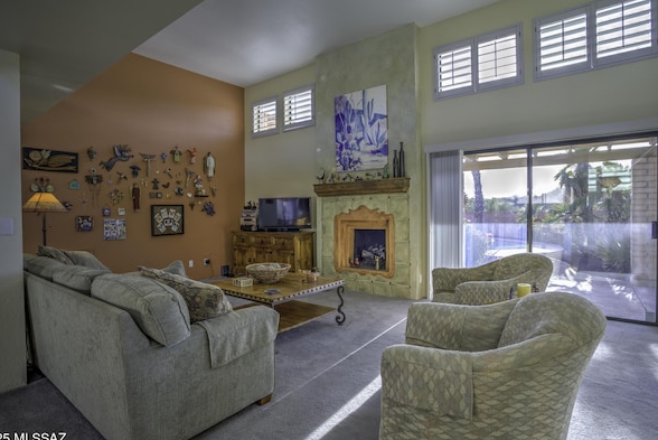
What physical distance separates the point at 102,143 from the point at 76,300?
13.9 feet

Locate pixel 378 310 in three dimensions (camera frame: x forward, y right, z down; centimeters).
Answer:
(440, 64, 117)

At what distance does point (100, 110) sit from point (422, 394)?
598 centimetres

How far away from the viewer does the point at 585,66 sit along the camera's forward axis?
3.89 metres

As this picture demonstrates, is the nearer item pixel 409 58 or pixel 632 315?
pixel 632 315

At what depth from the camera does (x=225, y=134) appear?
276 inches

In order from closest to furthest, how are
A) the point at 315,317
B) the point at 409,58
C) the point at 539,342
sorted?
1. the point at 539,342
2. the point at 315,317
3. the point at 409,58

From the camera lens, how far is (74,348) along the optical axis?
198cm

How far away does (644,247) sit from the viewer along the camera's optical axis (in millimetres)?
3746

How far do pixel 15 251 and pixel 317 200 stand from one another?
4.17m

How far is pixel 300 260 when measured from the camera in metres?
5.86

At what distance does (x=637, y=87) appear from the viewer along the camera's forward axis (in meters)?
3.64

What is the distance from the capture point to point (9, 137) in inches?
96.4

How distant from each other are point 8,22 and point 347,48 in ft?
14.6

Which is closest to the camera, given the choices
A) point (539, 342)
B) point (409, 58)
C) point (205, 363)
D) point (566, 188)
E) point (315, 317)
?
point (539, 342)

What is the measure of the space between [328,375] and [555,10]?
15.6ft

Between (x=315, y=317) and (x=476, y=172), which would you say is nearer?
(x=315, y=317)

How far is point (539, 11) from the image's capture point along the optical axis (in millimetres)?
4163

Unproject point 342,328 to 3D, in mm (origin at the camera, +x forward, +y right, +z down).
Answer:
(3702, 151, 1175)

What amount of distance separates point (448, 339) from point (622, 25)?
409 centimetres

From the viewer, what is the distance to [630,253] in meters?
3.81

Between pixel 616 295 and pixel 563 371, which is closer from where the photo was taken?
pixel 563 371

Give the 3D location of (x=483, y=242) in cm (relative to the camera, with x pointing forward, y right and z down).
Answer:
(474, 214, 31)
